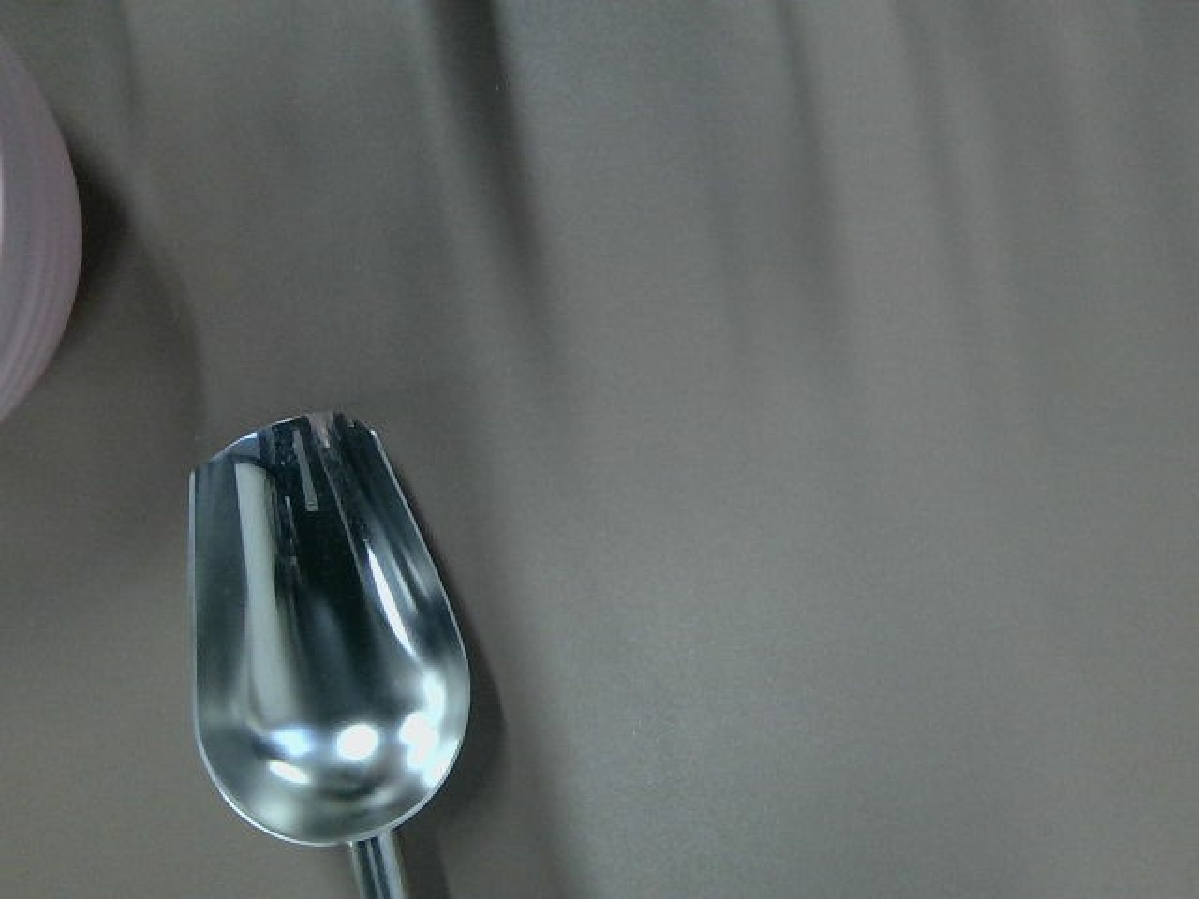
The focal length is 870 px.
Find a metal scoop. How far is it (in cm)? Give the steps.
Location: (330, 656)
Edge pixels: (321, 414), (337, 841)
Size in the image = √((337 − 321)² + (841 − 414)²) = 427 px
Physical size ≈ 14.9 cm
Depth = focal length × physical size / size in the image = 870 × 14.9 / 427 = 30.4 cm
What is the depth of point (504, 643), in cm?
33.2
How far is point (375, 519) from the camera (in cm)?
31.6
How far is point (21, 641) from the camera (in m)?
0.337
